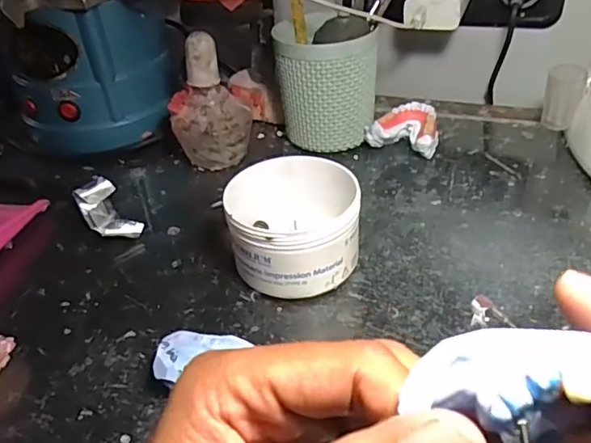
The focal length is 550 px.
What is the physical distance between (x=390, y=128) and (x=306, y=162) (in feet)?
0.460

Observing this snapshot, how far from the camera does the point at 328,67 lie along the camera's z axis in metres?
0.466

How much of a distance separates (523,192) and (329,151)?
17.6 cm

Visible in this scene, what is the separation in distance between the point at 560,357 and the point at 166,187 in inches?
16.80

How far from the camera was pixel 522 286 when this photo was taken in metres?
0.368

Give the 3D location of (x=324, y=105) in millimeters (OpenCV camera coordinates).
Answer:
(26, -104, 490)

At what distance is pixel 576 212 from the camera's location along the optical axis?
42.7cm

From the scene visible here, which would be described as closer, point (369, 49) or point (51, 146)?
point (369, 49)

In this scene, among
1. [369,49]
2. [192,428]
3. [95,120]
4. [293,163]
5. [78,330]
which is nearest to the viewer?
[192,428]

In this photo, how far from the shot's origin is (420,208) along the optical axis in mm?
445

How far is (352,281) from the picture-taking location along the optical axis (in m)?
0.381

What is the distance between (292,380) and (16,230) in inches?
14.97

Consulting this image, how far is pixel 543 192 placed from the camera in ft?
1.480

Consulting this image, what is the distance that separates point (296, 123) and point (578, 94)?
246 millimetres

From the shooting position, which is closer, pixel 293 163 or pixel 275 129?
pixel 293 163

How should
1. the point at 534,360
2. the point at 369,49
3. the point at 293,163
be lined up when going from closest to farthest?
the point at 534,360
the point at 293,163
the point at 369,49

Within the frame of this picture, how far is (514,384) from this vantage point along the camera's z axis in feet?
0.383

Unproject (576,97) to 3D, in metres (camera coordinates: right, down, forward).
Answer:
(0.241, -0.106, 0.467)

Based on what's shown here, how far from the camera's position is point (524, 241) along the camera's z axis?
1.324 ft

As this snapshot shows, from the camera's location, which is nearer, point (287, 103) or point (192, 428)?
point (192, 428)

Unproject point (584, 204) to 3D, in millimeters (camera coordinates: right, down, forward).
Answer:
(231, -14, 435)

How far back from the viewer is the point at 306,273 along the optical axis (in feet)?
1.163

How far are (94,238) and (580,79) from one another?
0.426 m
